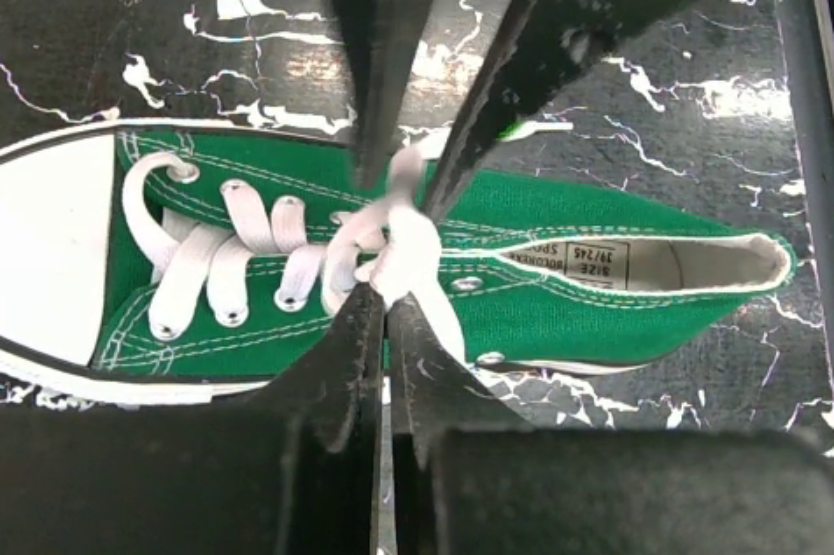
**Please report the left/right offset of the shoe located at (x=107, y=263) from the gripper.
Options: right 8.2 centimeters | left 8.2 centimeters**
left 8.2 centimeters

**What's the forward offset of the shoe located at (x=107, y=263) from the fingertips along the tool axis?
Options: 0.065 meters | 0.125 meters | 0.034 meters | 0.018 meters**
0.034 meters

